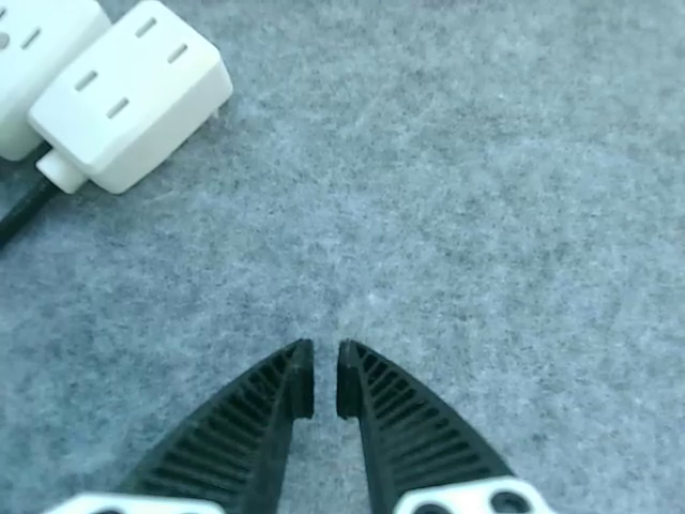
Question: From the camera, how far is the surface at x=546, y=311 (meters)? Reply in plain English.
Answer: The camera is separated from the surface at x=546, y=311 by 0.131 meters.

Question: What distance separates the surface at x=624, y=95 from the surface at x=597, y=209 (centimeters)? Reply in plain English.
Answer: Straight-line distance, the surface at x=624, y=95 to the surface at x=597, y=209: 4.1 centimeters.

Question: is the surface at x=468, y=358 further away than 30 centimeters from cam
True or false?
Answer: False.

